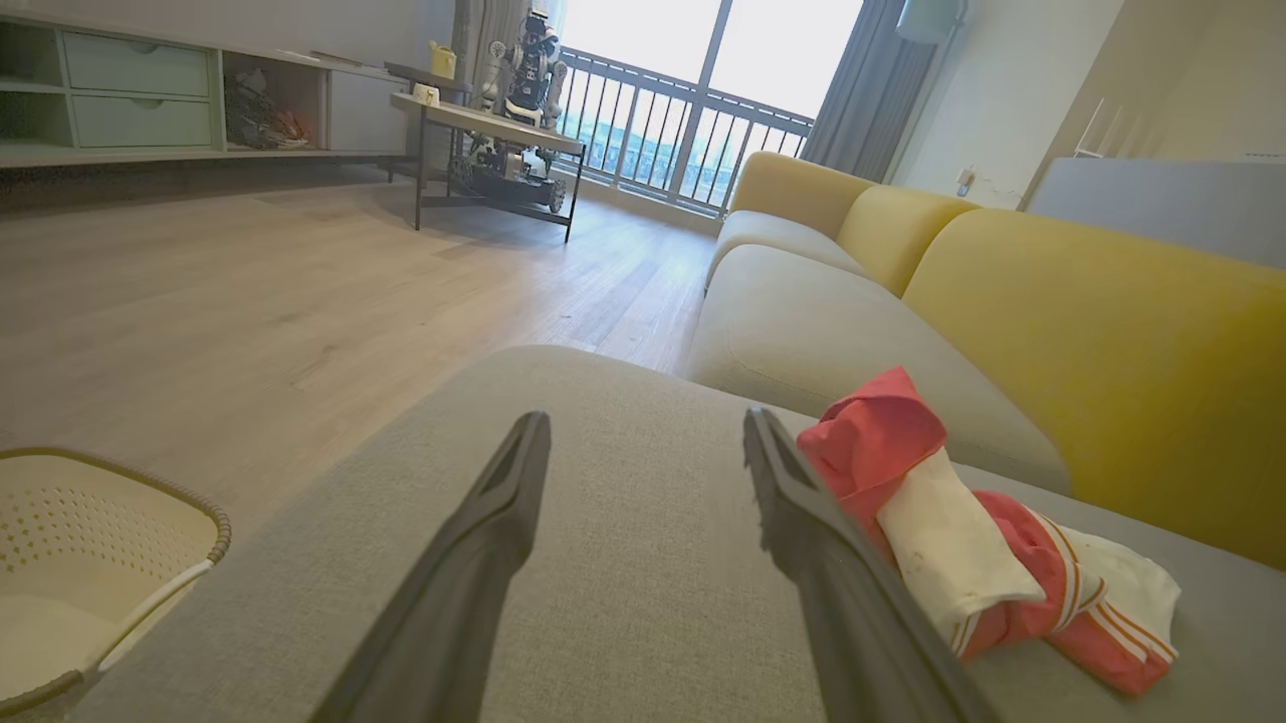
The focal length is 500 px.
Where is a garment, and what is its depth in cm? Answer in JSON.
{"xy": [1016, 578], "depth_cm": 24.8}
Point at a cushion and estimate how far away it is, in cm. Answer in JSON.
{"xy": [806, 327], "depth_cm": 88.2}
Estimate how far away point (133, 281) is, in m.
1.039
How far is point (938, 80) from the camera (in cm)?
241.2
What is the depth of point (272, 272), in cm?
123.5
